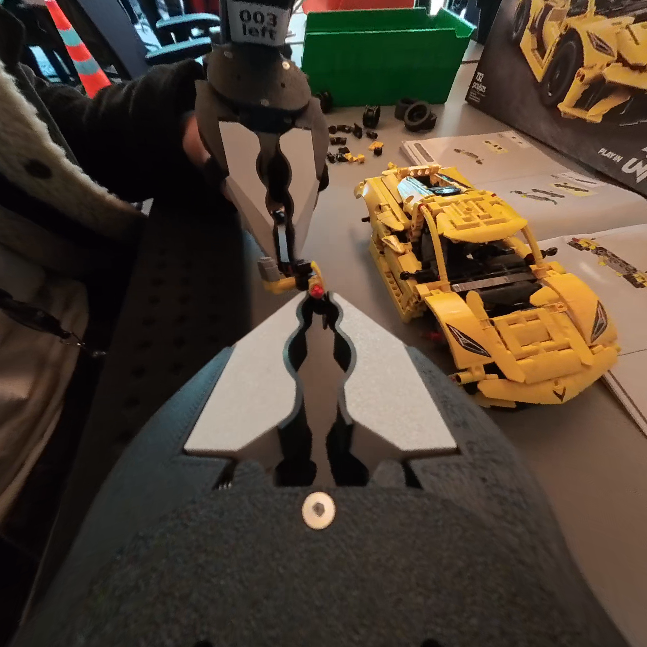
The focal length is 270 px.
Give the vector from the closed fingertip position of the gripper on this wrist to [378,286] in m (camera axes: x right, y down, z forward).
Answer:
(0.055, -0.021, 0.112)

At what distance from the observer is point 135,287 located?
0.759ft

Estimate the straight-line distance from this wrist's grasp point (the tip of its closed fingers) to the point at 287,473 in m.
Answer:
0.11

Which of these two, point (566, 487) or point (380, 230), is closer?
point (566, 487)

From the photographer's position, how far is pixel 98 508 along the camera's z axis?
0.05 m

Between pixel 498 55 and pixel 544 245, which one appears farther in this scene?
pixel 498 55

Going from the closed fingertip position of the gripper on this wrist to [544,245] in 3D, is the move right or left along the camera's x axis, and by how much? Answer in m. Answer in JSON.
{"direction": "right", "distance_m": 0.222}

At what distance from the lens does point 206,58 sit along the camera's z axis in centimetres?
18.5

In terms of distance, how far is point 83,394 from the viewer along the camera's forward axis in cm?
24.4

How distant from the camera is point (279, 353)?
0.09m

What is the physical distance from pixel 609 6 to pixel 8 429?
2.408 ft

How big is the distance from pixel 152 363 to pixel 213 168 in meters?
0.15

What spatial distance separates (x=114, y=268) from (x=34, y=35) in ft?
11.20

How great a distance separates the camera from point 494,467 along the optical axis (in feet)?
0.20

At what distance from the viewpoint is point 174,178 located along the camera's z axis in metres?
0.30

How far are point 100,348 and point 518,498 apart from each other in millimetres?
329

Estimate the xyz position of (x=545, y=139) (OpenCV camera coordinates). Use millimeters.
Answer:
(341, -283, 417)

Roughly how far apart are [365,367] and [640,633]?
199 millimetres

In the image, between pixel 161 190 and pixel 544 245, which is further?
pixel 161 190

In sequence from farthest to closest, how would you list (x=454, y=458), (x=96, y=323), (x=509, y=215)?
(x=96, y=323)
(x=509, y=215)
(x=454, y=458)

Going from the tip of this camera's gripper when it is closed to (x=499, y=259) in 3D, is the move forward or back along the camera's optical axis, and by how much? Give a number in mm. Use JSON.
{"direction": "forward", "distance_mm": 72}

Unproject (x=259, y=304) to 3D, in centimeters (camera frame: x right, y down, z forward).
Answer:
(-5.9, -1.8, 25.3)

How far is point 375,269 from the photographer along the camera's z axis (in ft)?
0.91

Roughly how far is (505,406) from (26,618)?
0.887ft

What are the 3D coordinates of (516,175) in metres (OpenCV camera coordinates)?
(0.258, -0.198, 0.364)

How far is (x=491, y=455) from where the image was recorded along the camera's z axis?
6.2 cm

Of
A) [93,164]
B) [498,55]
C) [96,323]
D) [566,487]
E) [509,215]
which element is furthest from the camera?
[498,55]
